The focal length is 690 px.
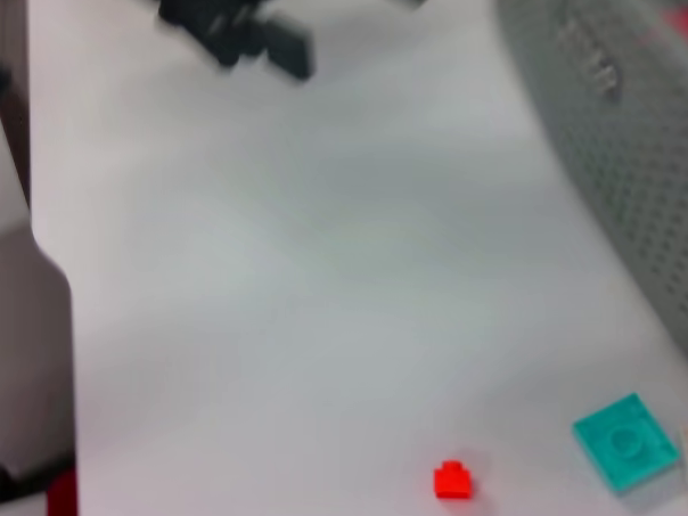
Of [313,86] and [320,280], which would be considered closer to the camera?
[320,280]

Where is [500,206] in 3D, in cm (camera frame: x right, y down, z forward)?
(9.0, -3.0, 39.7)

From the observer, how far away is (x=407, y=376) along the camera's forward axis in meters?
0.351

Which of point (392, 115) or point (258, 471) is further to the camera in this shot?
point (392, 115)

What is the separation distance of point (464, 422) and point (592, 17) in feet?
0.617

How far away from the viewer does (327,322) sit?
37.7 centimetres

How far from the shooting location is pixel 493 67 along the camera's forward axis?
1.521 ft

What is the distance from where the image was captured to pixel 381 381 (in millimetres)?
353

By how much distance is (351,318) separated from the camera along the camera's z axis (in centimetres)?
37.5

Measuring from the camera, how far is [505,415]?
0.331 metres

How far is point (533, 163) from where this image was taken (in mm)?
410

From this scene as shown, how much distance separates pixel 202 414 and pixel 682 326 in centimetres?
23.7

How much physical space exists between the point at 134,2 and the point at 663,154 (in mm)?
485

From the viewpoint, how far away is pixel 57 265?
0.439 meters

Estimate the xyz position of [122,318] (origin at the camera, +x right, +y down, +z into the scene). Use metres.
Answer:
(-0.129, 0.035, 0.406)

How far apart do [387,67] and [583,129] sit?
0.205 metres

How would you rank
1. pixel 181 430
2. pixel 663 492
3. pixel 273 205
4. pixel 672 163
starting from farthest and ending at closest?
pixel 273 205
pixel 181 430
pixel 663 492
pixel 672 163

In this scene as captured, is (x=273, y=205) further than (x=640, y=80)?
Yes

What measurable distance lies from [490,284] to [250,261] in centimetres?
14.1

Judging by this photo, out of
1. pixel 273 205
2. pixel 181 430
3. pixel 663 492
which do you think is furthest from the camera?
pixel 273 205

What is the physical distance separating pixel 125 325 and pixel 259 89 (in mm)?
201

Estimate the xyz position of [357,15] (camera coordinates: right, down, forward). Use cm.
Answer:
(1.0, -18.5, 52.8)

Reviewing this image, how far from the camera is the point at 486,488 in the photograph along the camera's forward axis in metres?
0.315
